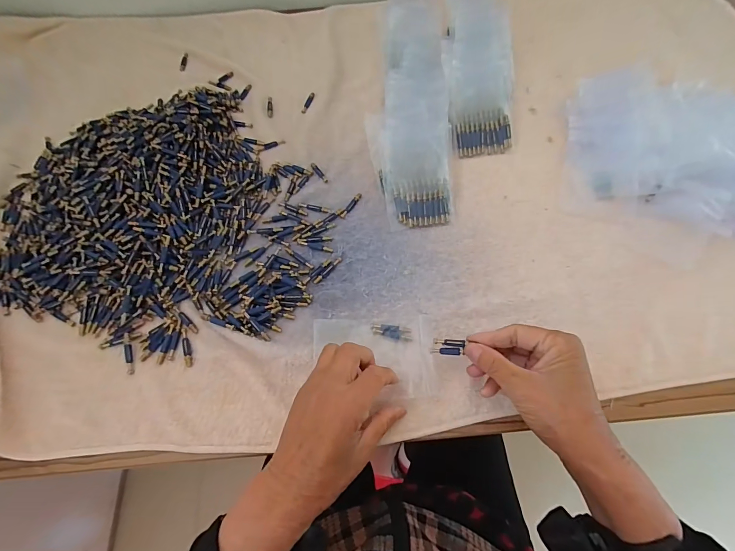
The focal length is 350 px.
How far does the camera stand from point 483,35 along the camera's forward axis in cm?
46.7

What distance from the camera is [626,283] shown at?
36.4cm

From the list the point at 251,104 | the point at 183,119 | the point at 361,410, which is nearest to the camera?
the point at 361,410

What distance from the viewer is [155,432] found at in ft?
1.039

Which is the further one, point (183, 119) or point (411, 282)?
point (183, 119)

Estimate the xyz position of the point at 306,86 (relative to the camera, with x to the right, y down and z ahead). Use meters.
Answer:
(-0.089, -0.277, 0.514)

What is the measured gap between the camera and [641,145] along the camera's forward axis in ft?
1.371

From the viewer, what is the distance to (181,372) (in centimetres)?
33.9

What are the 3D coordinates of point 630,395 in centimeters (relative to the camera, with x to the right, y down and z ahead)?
(23.8, 10.9, 31.8)

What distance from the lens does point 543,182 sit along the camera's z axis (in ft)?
1.396

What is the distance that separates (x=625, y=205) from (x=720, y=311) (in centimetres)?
13.8

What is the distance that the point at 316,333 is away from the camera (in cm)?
34.6

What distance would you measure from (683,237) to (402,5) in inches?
19.52

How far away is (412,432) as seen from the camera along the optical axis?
0.312m

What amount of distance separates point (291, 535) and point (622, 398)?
30.0 cm

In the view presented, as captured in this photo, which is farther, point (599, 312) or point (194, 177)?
point (194, 177)

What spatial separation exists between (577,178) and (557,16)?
1.076 ft

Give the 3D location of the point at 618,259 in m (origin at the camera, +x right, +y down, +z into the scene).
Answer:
(0.271, -0.017, 0.377)

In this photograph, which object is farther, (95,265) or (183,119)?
(183,119)

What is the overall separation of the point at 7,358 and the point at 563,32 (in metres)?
0.831

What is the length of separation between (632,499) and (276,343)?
29.7 centimetres

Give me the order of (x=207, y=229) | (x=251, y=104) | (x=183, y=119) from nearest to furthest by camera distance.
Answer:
1. (x=207, y=229)
2. (x=183, y=119)
3. (x=251, y=104)

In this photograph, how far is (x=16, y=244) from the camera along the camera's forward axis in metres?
0.404
